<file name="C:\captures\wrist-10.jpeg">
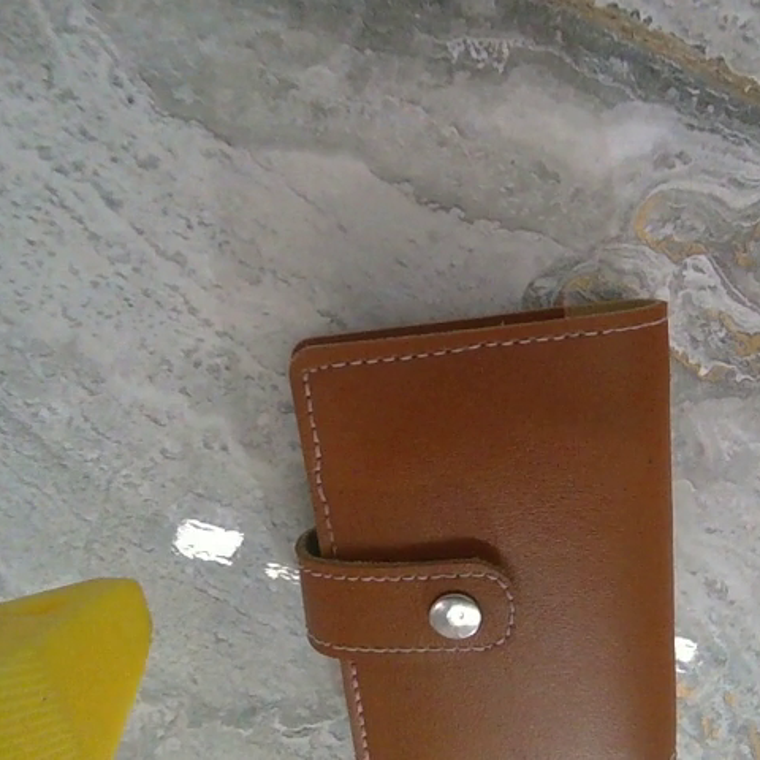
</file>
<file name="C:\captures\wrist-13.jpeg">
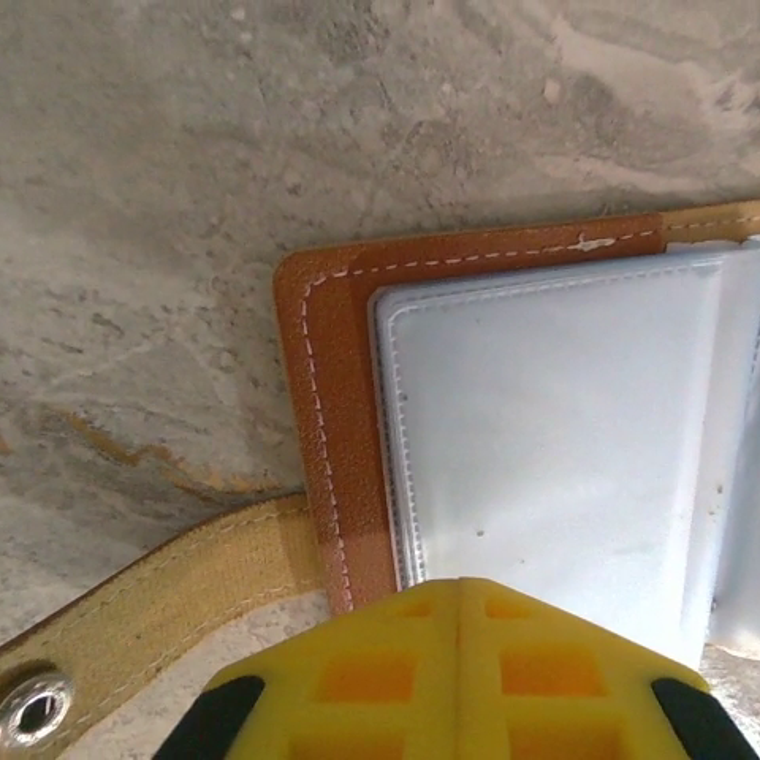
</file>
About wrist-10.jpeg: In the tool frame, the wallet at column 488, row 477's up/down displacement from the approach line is 0.2 inches up.
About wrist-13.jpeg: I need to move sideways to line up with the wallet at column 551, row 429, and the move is 0.6 inches to the right.
